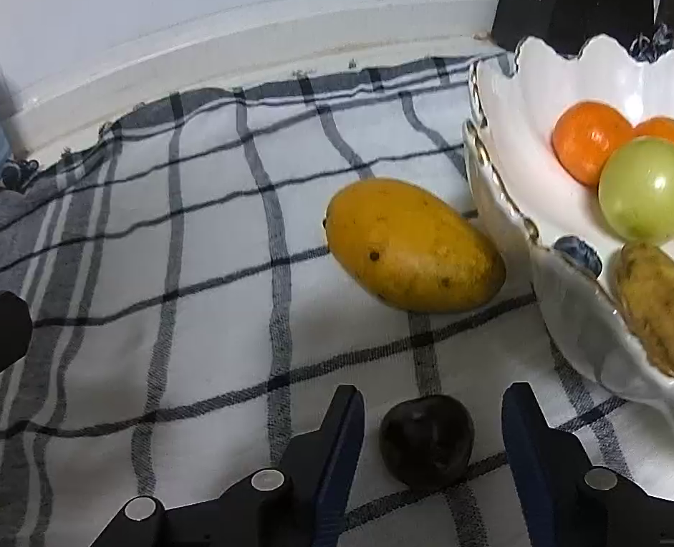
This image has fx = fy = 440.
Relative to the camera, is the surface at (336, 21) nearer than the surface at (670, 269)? Nope
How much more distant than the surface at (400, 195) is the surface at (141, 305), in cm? 2.6
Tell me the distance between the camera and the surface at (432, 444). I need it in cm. 11.7
